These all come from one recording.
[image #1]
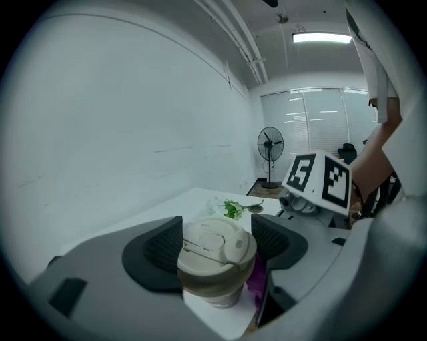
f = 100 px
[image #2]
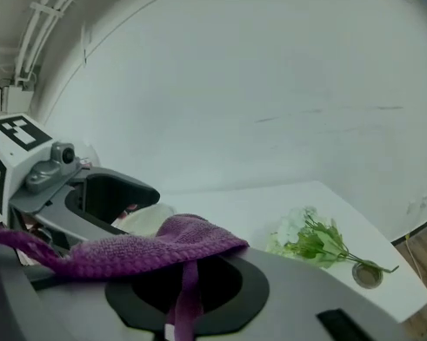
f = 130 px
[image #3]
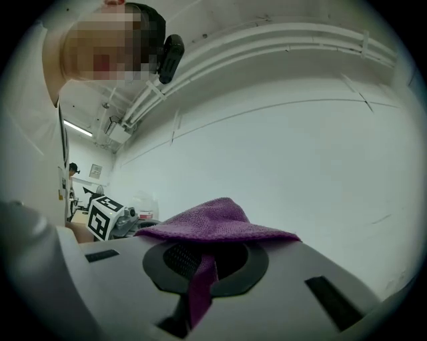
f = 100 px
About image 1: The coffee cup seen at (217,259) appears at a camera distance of six centimetres.
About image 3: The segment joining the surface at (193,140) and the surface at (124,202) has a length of two hundred centimetres.
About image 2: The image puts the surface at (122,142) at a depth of seventy-eight centimetres.
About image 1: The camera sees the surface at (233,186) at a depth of one hundred fifty-one centimetres.
